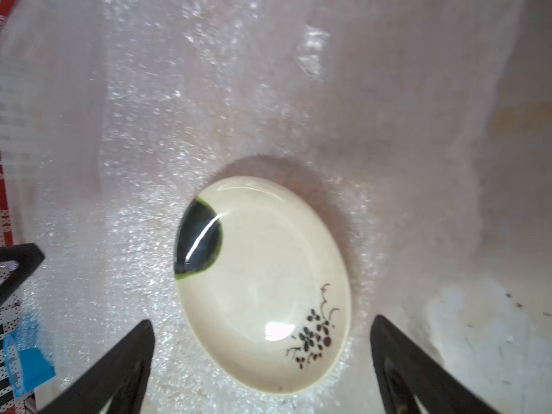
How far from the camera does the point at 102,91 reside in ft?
0.856

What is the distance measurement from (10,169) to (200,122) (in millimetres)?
526

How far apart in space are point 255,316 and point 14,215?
0.590 metres

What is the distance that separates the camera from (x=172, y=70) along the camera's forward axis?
0.211 m

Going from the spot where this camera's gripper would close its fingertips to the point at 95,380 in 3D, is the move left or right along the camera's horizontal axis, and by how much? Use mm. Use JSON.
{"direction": "left", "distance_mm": 44}

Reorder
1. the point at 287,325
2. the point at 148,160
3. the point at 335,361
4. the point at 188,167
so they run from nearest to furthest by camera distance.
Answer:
1. the point at 335,361
2. the point at 287,325
3. the point at 188,167
4. the point at 148,160

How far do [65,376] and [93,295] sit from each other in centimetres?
19.4

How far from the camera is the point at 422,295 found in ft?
0.470

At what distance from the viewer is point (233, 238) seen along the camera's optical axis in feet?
0.638

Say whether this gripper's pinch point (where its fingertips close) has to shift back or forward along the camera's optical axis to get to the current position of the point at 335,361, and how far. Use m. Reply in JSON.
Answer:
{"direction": "forward", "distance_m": 0.060}

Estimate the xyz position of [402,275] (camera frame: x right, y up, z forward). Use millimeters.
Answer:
(75, -38, 147)

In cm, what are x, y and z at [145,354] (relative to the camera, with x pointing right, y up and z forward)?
(-5.1, -5.4, 8.8)

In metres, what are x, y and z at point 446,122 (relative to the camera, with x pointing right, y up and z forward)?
(0.090, 0.042, 0.131)

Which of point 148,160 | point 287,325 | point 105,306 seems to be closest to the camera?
point 287,325

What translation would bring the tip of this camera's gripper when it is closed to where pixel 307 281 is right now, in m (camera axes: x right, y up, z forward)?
(0.030, 0.000, 0.075)

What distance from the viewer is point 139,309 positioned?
260mm

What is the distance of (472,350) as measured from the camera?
5.33 inches

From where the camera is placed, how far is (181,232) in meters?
0.199

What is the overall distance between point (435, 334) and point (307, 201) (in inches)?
4.04

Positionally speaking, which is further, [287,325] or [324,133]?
[287,325]

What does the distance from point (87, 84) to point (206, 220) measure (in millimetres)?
252

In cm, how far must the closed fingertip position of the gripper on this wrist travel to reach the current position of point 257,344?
11.3

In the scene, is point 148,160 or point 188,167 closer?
point 188,167

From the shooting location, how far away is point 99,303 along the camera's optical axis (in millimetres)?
296

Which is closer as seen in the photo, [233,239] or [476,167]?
[476,167]

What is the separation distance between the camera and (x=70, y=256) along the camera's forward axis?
12.80 inches

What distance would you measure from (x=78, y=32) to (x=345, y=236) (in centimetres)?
40.2
